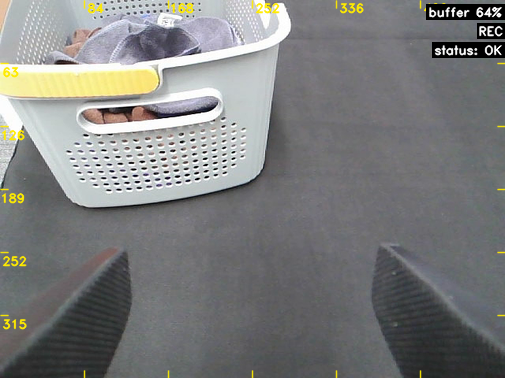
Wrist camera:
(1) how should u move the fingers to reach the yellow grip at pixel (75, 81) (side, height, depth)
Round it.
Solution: left: 13 centimeters / up: 3 centimeters / forward: 19 centimeters
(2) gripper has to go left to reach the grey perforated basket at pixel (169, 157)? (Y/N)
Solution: Y
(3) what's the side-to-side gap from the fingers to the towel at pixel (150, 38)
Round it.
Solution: left: 12 centimeters
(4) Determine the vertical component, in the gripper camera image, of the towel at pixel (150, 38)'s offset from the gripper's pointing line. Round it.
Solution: up: 5 centimeters
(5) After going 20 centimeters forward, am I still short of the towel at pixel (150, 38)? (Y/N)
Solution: Y
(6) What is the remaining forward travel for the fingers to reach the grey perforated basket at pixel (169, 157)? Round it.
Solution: 26 centimeters
